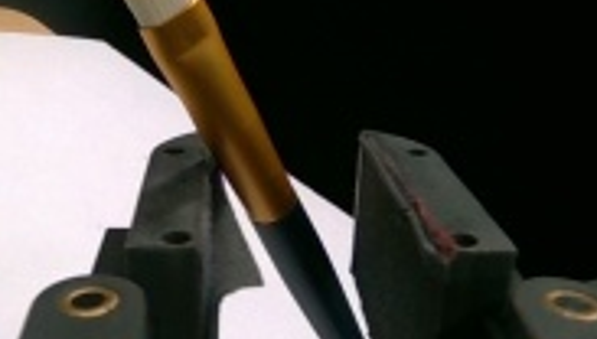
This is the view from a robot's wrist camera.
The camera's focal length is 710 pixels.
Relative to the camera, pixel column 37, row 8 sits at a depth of 1.468 m.
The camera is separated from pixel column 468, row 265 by 0.075 m.
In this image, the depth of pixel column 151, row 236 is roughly 0.073 m.
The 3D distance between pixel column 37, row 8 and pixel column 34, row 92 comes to 1.112 m.
